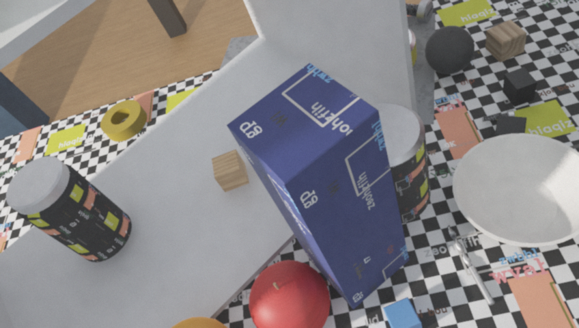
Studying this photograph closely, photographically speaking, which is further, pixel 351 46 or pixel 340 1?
pixel 351 46

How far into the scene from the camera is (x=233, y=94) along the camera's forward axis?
0.65m

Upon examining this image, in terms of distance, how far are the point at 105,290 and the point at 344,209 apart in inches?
13.31

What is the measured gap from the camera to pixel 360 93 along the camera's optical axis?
57.5 centimetres

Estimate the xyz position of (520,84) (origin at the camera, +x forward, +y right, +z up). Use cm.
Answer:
(48.7, 24.9, 8.6)

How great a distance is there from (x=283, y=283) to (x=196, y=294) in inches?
5.17

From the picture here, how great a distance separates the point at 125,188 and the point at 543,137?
0.49 m

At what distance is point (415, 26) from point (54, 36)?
2.25m

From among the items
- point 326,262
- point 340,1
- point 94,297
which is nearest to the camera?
point 326,262

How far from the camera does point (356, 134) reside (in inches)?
10.67

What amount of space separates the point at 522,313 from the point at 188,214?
36.3cm

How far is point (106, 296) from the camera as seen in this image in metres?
0.51

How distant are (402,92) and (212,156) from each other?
0.820ft

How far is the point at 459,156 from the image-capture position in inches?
19.30

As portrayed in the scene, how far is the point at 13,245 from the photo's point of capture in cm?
59.9

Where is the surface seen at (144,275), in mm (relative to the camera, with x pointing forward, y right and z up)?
(510, -164, -126)

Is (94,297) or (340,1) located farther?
(94,297)

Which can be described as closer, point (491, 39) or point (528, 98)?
point (528, 98)

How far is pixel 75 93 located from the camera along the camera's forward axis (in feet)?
6.46

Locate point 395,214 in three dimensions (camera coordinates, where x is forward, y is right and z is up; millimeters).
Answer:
(365, 86, -41)

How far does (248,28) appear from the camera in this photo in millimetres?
1874

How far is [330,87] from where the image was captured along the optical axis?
29.2cm

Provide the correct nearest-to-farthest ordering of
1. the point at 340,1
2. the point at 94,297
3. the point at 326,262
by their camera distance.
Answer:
the point at 326,262 < the point at 340,1 < the point at 94,297
